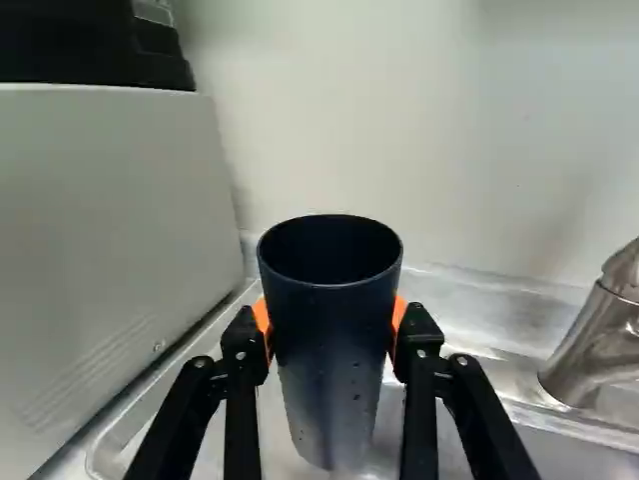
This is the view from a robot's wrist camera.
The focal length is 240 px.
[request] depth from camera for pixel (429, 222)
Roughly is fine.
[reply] It's 14 in away.
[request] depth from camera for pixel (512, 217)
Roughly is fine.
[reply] It's 12 in away.
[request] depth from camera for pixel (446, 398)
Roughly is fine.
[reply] It's 4 in away.
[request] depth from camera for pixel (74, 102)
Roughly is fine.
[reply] It's 7 in away.
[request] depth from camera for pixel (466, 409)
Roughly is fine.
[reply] It's 4 in away.
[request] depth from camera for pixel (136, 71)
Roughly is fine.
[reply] It's 9 in away.
